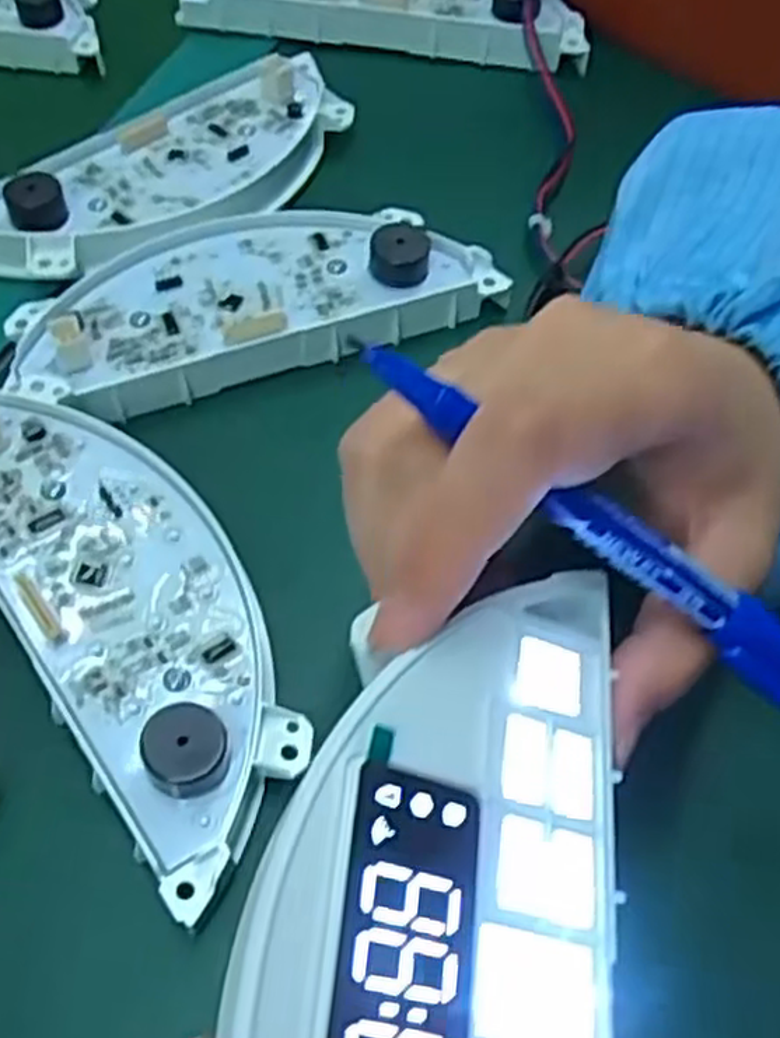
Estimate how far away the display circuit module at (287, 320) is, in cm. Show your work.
Edge pixels: (8, 379), (482, 248)
Physical size ≈ 17.6 cm
Apparent size = √((482 - 8)² + (379 - 248)²) = 492 px
Focal length ≈ 930 px
Distance from the camera = focal length · physical size / apparent size = 930 · 17.6 / 492 = 33.3 cm
